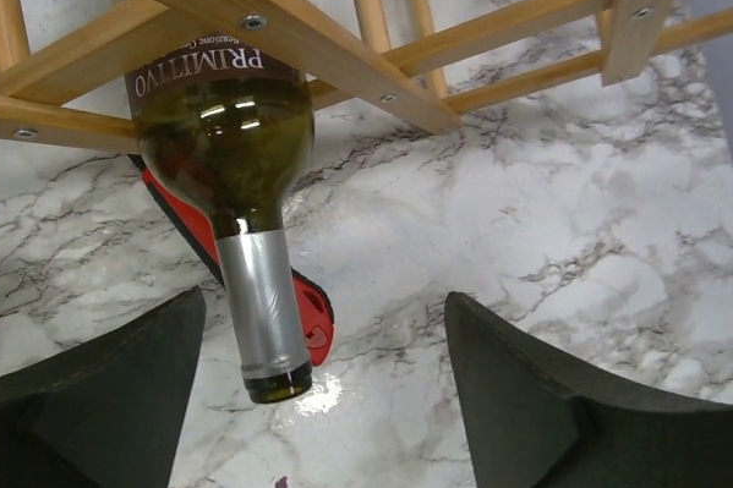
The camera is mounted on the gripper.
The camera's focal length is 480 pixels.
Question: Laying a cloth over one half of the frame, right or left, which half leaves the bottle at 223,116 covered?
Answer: left

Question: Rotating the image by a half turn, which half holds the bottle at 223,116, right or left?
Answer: right

